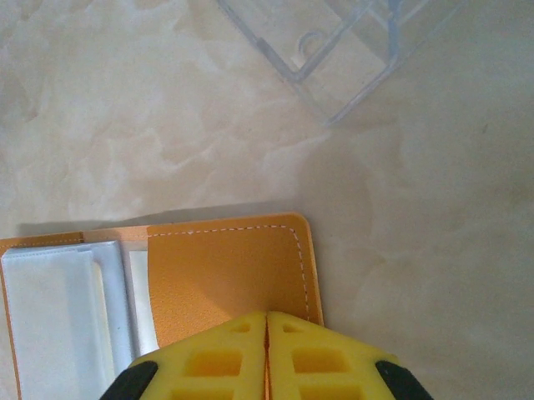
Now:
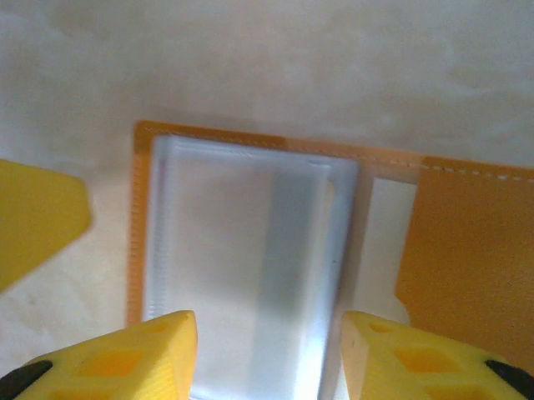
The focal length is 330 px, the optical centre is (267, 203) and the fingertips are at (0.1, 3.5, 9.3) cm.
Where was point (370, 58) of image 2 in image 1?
[118, 156]
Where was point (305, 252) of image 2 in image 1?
[93, 324]
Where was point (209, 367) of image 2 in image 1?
out of view
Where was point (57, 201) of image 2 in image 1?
out of view
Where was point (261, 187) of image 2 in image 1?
[57, 277]
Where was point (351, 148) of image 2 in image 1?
[115, 231]
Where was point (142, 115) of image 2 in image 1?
[8, 234]
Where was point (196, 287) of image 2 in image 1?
[41, 370]
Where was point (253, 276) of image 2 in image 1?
[70, 351]
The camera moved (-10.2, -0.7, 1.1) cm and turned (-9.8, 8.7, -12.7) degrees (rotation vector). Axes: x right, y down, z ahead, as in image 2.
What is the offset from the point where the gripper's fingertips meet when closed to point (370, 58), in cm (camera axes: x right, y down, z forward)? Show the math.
Same point in image 1: (118, 156)
Lens distortion: small
Without the rotation = (118, 156) rotated by (9.8, -8.7, 12.7) degrees = (66, 47)
Shift in x = 66 − 370 = -304 px
Pixels from centre = 66 − 267 = -201 px
Depth = (focal length × move right − pixels from centre × move ahead) ÷ shift = (330 × (-10.2) − (-201) × 1.1) ÷ (-304) = (-3366 − (-221.1)) ÷ (-304) = -3144.9 ÷ (-304) = 10.3 cm
Right of the camera = (x − centre x) × depth ÷ focal length = (370 − 267) × 10.3 ÷ 330 = 3.2 cm
Down from the camera = (y − centre y) × depth ÷ focal length = (58 − 203) × 10.3 ÷ 330 = -4.5 cm
Offset = (right, down, depth) − fingertips = (3.2, -4.5, 10.3) − (0.1, 3.5, 9.3) = (3.1, -8.0, 1.0) cm
Between the fingers? no
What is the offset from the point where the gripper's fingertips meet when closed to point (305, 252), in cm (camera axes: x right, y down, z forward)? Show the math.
Same point in image 1: (93, 324)
Lens distortion: small
Without the rotation = (93, 324) rotated by (9.8, -8.7, 12.7) degrees = (13, 224)
Shift in x = 13 − 305 = -292 px
Pixels from centre = 13 − 267 = -254 px
Depth = (focal length × move right − pixels from centre × move ahead) ÷ shift = (330 × (-10.2) − (-254) × 1.1) ÷ (-292) = (-3366 − (-279.4)) ÷ (-292) = -3086.6 ÷ (-292) = 10.6 cm
Right of the camera = (x − centre x) × depth ÷ focal length = (305 − 267) × 10.6 ÷ 330 = 1.2 cm
Down from the camera = (y − centre y) × depth ÷ focal length = (252 − 203) × 10.6 ÷ 330 = 1.6 cm
Offset = (right, down, depth) − fingertips = (1.2, 1.6, 10.6) − (0.1, 3.5, 9.3) = (1.1, -1.9, 1.3) cm
Between the fingers? no
